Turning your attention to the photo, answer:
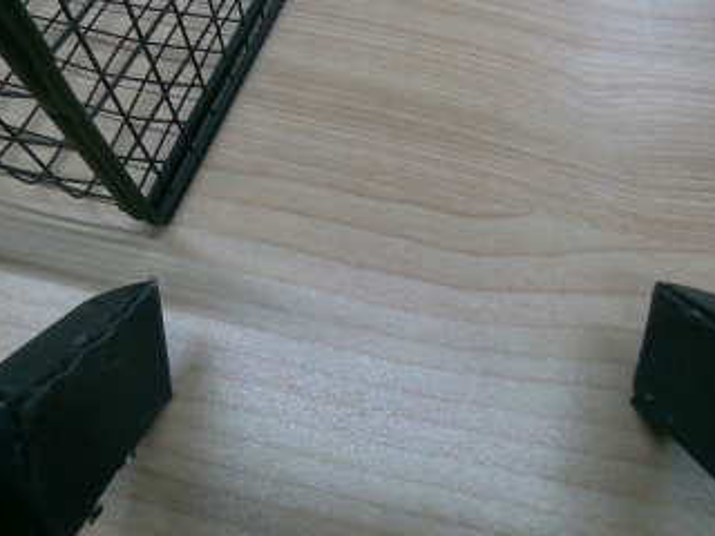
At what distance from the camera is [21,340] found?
10.1 centimetres

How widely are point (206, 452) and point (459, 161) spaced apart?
0.283ft

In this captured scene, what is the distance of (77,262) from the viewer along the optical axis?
10.9 cm

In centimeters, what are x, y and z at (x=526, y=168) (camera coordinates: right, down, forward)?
(4.2, -2.5, 11.9)

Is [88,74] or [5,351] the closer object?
[5,351]

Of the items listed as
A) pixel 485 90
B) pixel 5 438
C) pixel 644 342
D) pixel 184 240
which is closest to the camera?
pixel 5 438

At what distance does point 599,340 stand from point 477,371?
2.7 centimetres

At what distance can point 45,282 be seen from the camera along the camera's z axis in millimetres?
107

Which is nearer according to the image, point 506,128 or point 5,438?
point 5,438

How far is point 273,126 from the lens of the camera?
12.6 centimetres

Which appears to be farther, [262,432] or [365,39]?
[365,39]

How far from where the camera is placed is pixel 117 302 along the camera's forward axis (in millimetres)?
74

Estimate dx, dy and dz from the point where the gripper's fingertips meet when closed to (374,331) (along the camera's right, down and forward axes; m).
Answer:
(-0.006, 0.007, -0.011)

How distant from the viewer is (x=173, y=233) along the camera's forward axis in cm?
11.2

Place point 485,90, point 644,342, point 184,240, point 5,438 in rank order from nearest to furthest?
point 5,438, point 644,342, point 184,240, point 485,90

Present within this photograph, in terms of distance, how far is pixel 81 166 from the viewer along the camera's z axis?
0.120 m

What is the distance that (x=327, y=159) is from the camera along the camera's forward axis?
0.397ft

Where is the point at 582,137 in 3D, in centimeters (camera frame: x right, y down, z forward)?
(5.7, -3.4, 12.4)

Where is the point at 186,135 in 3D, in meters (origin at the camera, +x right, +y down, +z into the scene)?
(-0.043, -0.033, 0.121)

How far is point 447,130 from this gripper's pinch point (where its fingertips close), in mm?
46

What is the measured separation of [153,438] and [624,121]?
13.4 cm

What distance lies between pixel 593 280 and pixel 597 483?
42mm

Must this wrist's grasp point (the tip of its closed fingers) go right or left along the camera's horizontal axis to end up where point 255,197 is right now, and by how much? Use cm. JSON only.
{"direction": "left", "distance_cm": 3.3}

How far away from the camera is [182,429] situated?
0.093 metres

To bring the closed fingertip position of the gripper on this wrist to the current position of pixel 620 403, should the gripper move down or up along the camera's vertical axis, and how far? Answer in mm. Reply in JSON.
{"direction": "down", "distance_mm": 20}

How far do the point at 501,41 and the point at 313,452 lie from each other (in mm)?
122

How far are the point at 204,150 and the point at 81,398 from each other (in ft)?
0.251
